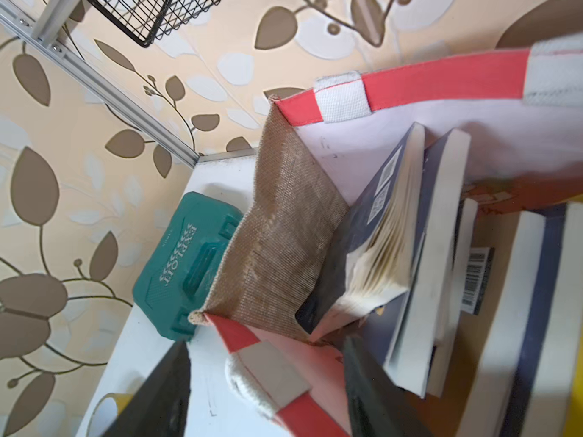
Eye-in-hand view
- end effector lateral offset to the book at (363, 278) (mm; positive means right): 61
- the book at (363, 278) depth (from camera) (mm): 173
